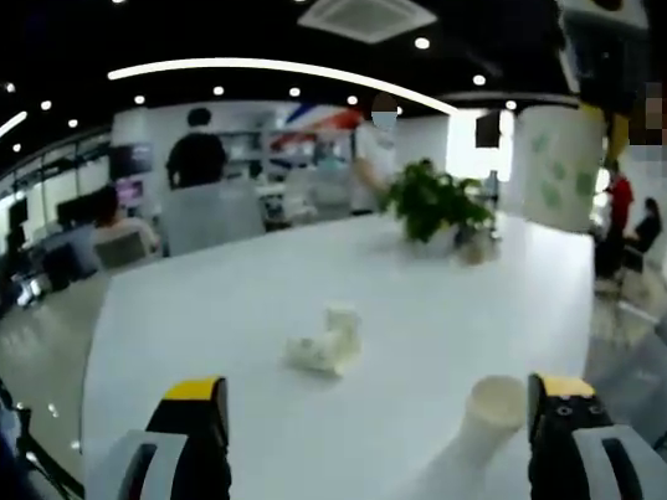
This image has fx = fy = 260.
Going straight from the plain white paper cup at (x=494, y=411) to the green potted plant at (x=437, y=206) covers 0.7 m.
For the surface at (x=144, y=247) versus the long white counter at (x=258, y=321), the deeper object is the surface at (x=144, y=247).
The actual distance between the surface at (x=144, y=247) and the long white counter at (x=258, y=321) is close to 1.6 m.
The range from the camera to the green potted plant at (x=437, y=206) is 0.8 m.
The plain white paper cup at (x=494, y=411) lies at roughly 0.2 m from the camera.
The estimated distance from the surface at (x=543, y=352) to the surface at (x=189, y=135) is 2.7 m.
A straight line from the surface at (x=234, y=107) to the surface at (x=273, y=242) would be 4.6 m long.
